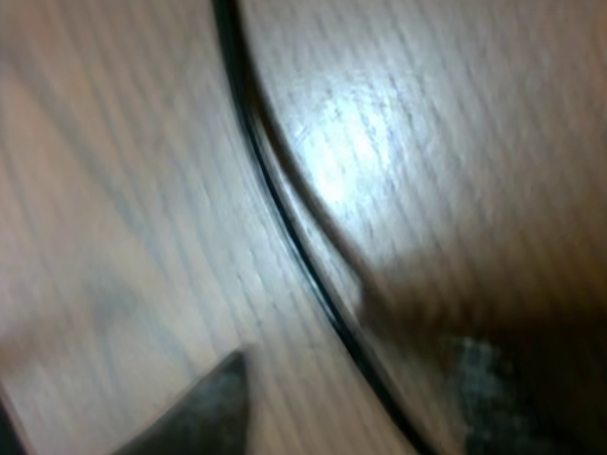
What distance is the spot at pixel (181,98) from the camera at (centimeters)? In this image, the depth of the spot at pixel (181,98) is roughly 12.0 centimeters.
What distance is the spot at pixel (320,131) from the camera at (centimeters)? In this image, the depth of the spot at pixel (320,131) is roughly 9.8 centimeters.
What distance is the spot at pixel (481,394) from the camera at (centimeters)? In this image, the depth of the spot at pixel (481,394) is roughly 8.3 centimeters.
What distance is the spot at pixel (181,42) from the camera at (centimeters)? In this image, the depth of the spot at pixel (181,42) is roughly 11.5 centimeters.
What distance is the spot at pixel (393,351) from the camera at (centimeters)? In this image, the depth of the spot at pixel (393,351) is roughly 10.4 centimeters.
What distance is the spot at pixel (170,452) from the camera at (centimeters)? In this image, the depth of the spot at pixel (170,452) is roughly 6.1 centimeters.
